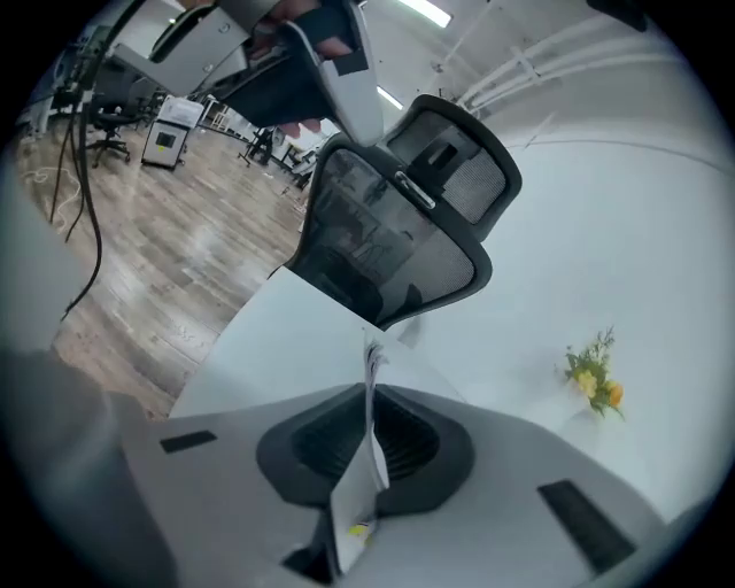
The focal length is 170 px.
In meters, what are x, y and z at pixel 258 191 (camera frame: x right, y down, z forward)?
(-1.567, -1.483, 1.999)

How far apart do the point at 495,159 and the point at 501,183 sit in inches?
2.12

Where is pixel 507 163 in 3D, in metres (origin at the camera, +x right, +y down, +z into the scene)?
(0.243, -0.233, 0.213)

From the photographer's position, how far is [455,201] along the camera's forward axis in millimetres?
308

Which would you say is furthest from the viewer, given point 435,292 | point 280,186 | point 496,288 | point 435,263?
point 280,186

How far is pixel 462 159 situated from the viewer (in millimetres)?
214

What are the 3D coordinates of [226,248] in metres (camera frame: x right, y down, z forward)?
(-1.126, -0.371, 1.120)

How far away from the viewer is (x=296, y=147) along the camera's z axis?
239.4cm

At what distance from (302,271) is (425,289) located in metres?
0.377

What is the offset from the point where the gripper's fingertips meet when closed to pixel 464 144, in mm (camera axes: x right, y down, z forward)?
(160, -296, 97)

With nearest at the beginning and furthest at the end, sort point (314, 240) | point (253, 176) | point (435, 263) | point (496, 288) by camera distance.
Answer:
point (435, 263)
point (314, 240)
point (496, 288)
point (253, 176)

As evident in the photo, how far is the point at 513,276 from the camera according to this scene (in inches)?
21.48

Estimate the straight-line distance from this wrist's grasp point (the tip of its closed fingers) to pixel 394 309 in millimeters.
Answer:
426

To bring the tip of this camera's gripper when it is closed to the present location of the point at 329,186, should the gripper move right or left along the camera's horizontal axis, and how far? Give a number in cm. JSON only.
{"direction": "left", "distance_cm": 9.2}

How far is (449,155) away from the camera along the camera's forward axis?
223 millimetres

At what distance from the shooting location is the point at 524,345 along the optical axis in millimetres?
398

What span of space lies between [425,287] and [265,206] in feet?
7.695

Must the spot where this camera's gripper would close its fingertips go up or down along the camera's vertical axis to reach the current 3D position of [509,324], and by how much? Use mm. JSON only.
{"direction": "down", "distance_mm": 42}

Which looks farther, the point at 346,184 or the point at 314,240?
the point at 314,240

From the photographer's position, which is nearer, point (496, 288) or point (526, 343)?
point (526, 343)

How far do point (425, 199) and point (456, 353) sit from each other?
0.533 meters

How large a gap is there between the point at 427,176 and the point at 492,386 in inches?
21.97

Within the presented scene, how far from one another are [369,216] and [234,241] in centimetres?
144.1

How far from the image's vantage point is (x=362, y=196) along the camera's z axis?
36.2 centimetres

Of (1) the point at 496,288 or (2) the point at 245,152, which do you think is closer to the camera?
(1) the point at 496,288

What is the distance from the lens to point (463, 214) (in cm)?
32.1

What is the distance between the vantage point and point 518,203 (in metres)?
0.686
